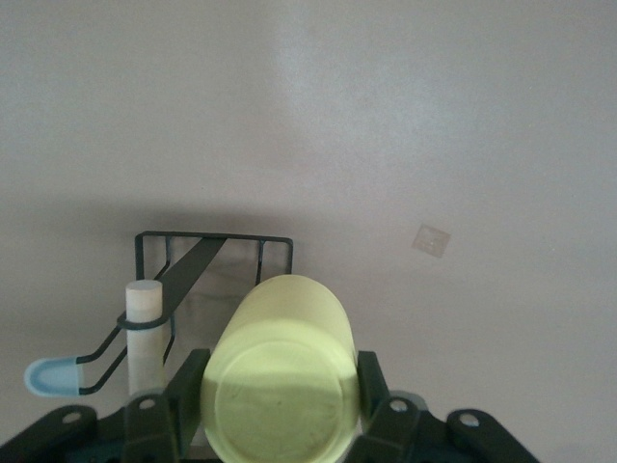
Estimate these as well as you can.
> need distance the surface at (225, 118) to the surface at (570, 84)
Measure in inches. Roughly is fine.
11
> how about the surface at (225, 118), is it farther than 27 inches from the camera
Return a boolean.
False
> Check whether the distance from the camera to the surface at (570, 84) exceeds 6 inches. Return a boolean.
True
